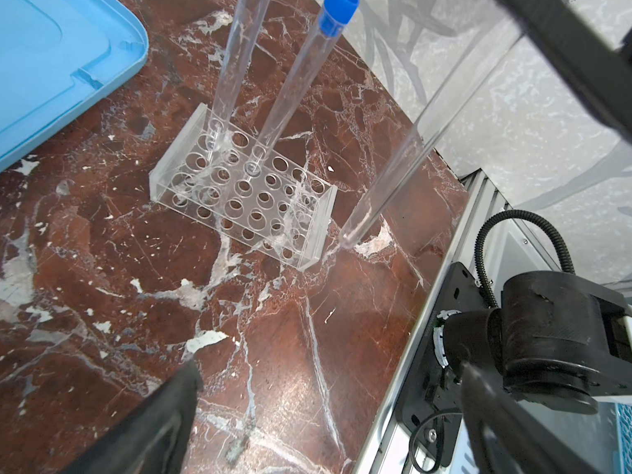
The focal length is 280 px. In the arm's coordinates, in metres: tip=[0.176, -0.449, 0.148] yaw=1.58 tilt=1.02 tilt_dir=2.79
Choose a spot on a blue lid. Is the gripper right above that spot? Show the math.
Blue lid: pixel (342, 1)
Going straight down, the gripper lands at: (229, 379)
Offset right in the image: about -0.010 m, ignoring height (the point only appears right of the landing spot because of the viewpoint)
Offset up in the image: about 0.154 m
Image right, in the arm's axes = (cos(yaw), sin(yaw)) = (cos(1.58), sin(1.58)) = (-0.009, 1.000)
Image up, in the arm's axes = (-sin(yaw), cos(yaw)) = (-1.000, -0.009)
Move = offset right * image right + offset up * image up = -0.010 * (-0.009, 1.000) + 0.154 * (-1.000, -0.009) = (-0.154, -0.011) m
New position = tip + move = (0.176, -0.449) + (-0.154, -0.011) = (0.022, -0.460) m
Length of the move = sqrt((-0.154)^2 + (-0.011)^2) = 0.154 m
Lined up (within 0.02 m)? 0.154 >= 0.02, so no
